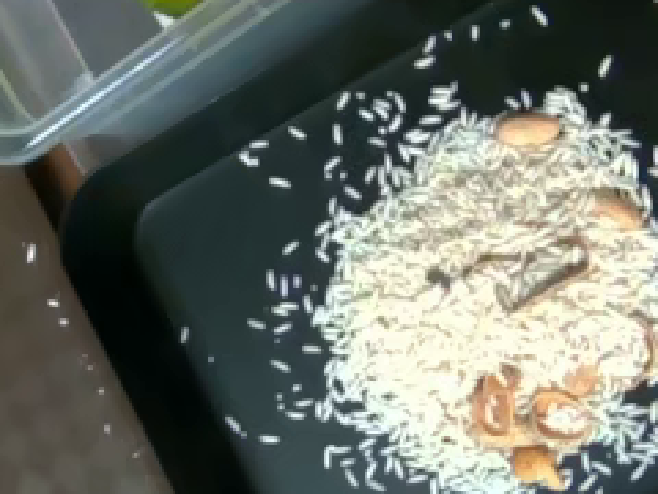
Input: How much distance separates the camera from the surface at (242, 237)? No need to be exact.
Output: About 302 millimeters
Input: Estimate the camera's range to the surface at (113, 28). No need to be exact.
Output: About 305 millimeters
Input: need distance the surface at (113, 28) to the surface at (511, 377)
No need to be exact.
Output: About 175 millimeters
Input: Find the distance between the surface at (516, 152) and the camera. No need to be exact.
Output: About 286 millimeters
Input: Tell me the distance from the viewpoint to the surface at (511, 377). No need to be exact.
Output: About 287 millimeters
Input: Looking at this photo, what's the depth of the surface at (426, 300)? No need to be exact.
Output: About 291 millimeters
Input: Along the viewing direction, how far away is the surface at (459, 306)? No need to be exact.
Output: About 289 millimeters
